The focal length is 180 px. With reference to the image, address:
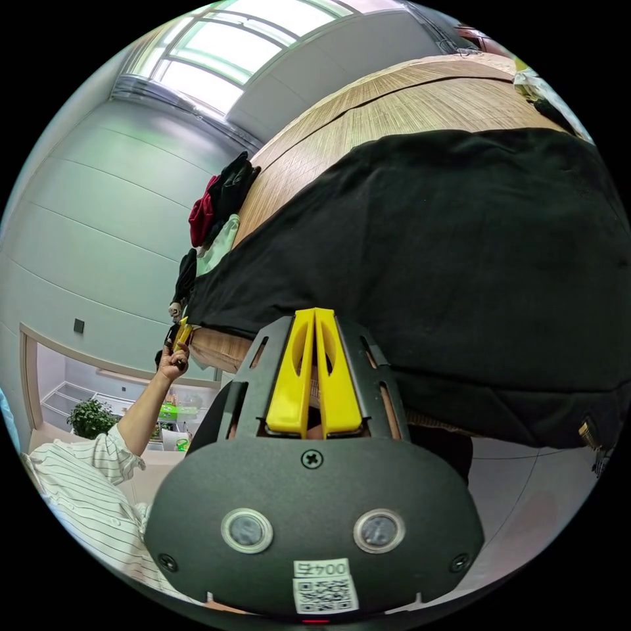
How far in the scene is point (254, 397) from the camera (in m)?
0.068

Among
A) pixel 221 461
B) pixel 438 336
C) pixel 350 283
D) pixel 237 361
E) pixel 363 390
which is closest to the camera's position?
pixel 221 461

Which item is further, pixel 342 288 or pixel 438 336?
pixel 342 288

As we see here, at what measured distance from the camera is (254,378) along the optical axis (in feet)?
0.247

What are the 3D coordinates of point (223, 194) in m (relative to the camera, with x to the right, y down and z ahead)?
(-0.408, -0.558, 0.637)

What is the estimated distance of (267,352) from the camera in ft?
0.287

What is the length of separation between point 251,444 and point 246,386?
0.100 feet

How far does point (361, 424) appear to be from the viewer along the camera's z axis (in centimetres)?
6.1

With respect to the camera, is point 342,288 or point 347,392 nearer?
point 347,392

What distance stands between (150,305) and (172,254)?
539mm

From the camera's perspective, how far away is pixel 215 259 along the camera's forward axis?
65.6cm

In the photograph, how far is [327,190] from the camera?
0.739ft

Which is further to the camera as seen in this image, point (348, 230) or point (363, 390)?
point (348, 230)

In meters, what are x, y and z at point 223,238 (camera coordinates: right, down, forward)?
(-0.377, -0.336, 0.650)

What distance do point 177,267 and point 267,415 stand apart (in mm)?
2018

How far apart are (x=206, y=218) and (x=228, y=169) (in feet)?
0.868

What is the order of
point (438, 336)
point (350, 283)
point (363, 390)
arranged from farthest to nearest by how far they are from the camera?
point (350, 283), point (438, 336), point (363, 390)

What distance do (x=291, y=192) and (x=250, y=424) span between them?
47.5 cm

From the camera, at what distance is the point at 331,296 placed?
17.1 cm

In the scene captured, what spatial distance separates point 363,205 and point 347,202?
3.2cm

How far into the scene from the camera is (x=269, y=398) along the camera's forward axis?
0.068 meters

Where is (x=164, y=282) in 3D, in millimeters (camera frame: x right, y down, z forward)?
(-1442, -360, 1380)

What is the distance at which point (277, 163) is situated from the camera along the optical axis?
1.909 ft
